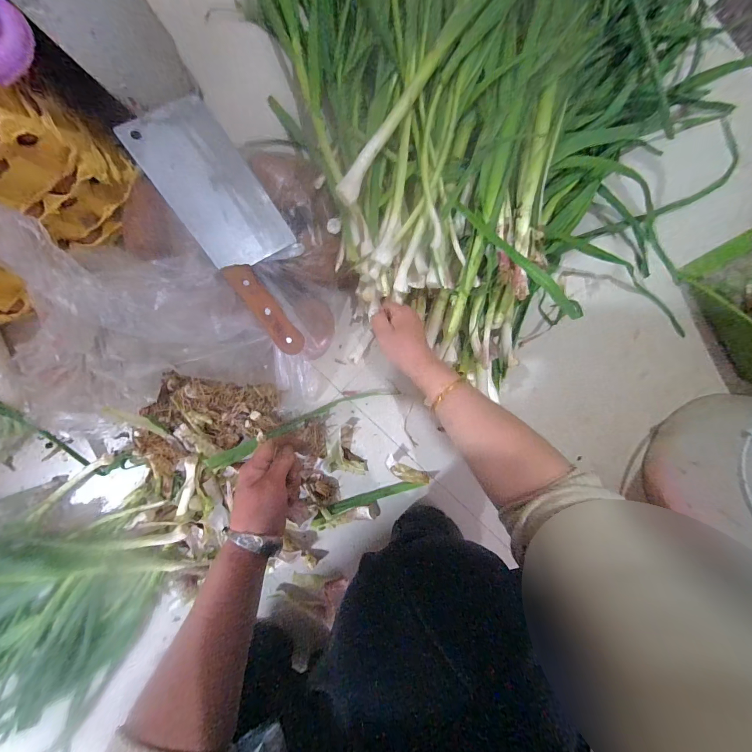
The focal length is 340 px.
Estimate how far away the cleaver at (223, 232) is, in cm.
39.6
